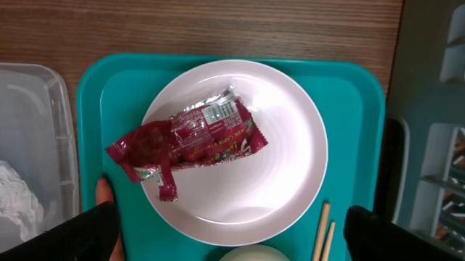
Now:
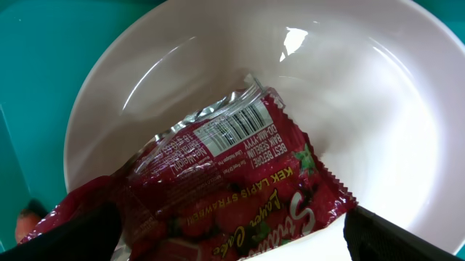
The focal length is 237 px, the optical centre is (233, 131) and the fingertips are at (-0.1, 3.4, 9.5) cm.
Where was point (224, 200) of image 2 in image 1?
[210, 145]
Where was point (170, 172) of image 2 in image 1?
[185, 129]
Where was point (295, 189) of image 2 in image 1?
[244, 138]
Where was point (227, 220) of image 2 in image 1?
[211, 152]
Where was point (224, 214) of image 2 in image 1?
[209, 150]
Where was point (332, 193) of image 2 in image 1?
[259, 139]
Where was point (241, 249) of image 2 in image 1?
[217, 160]
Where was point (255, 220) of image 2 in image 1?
[224, 151]
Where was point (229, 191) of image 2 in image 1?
[213, 141]
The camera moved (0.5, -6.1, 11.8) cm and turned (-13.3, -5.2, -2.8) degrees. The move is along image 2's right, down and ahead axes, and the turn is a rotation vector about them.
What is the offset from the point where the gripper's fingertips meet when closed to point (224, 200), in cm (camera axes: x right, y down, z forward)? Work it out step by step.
Same point in image 1: (210, 145)
Lens distortion: small
Without the rotation = (210, 145) rotated by (13.3, 5.2, 2.8) degrees = (232, 89)
Shift in y = 89 - 200 = -111 px
Pixels from centre = 89 - 131 = -42 px
Depth = (focal length * move down - pixels from centre * move ahead) / shift = (237 * (-6.1) - (-42) * 11.8) / (-111) = (-1445.7 - (-495.6)) / (-111) = -950.1 / (-111) = 8.6 cm
Right of the camera = (x - centre x) * depth / focal length = (224 - 233) * 8.6 / 237 = -0.3 cm
Down from the camera = (y - centre y) * depth / focal length = (200 - 131) * 8.6 / 237 = 2.5 cm
Offset = (right, down, depth) - fingertips = (-0.3, 2.5, 8.6) - (-0.1, 3.4, 9.5) = (-0.2, -0.9, -0.9) cm
Between the fingers? maybe
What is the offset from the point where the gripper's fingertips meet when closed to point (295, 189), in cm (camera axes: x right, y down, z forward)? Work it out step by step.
Same point in image 1: (244, 138)
Lens distortion: small
Without the rotation = (244, 138) rotated by (13.3, 5.2, 2.8) degrees = (267, 83)
Shift in y = 83 - 189 = -106 px
Pixels from centre = 83 - 131 = -48 px
Depth = (focal length * move down - pixels from centre * move ahead) / shift = (237 * (-6.1) - (-48) * 11.8) / (-106) = (-1445.7 - (-566.4)) / (-106) = -879.3 / (-106) = 8.3 cm
Right of the camera = (x - centre x) * depth / focal length = (295 - 233) * 8.3 / 237 = 2.2 cm
Down from the camera = (y - centre y) * depth / focal length = (189 - 131) * 8.3 / 237 = 2.0 cm
Offset = (right, down, depth) - fingertips = (2.2, 2.0, 8.3) - (-0.1, 3.4, 9.5) = (2.3, -1.4, -1.2) cm
Between the fingers? maybe
